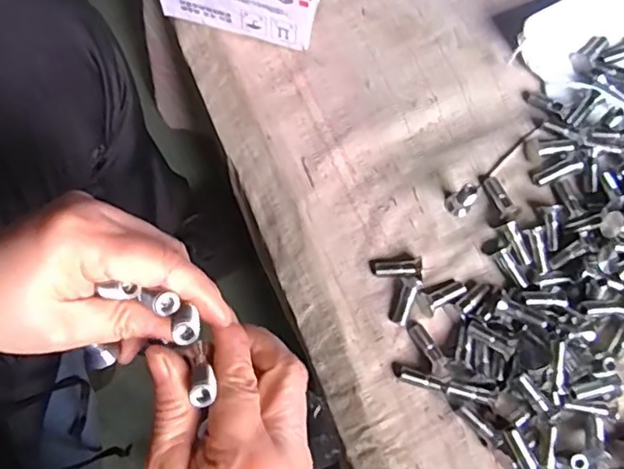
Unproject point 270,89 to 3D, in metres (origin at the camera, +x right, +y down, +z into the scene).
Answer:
(-0.035, -0.120, 0.489)

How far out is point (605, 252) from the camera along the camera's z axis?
17.02 inches

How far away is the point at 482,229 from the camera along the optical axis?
461 mm

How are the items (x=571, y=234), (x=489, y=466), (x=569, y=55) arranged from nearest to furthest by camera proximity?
(x=489, y=466), (x=571, y=234), (x=569, y=55)

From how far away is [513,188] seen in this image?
47.3 centimetres

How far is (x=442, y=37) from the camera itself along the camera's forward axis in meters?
0.514

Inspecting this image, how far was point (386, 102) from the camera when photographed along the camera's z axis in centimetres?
49.3

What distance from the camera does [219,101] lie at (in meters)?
0.492

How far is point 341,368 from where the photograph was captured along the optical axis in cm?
43.2

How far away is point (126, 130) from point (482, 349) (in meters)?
0.318

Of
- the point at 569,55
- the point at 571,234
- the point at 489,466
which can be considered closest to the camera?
the point at 489,466

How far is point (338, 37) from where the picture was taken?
0.508 meters

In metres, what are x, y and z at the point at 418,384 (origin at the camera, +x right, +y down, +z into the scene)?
(0.076, 0.106, 0.416)

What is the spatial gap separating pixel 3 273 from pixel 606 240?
1.315 feet

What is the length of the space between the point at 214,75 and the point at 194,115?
0.249 m

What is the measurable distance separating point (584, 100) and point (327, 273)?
26.3 centimetres

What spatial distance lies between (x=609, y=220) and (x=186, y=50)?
0.372 m

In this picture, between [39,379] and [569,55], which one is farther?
[569,55]

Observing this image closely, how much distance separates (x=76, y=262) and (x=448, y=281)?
0.288 m

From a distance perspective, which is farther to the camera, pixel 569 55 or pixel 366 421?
pixel 569 55

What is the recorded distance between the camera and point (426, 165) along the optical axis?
0.479 m

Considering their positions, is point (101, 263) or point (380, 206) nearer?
point (101, 263)

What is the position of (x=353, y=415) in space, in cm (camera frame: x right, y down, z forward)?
(3.0, 13.2, 42.8)
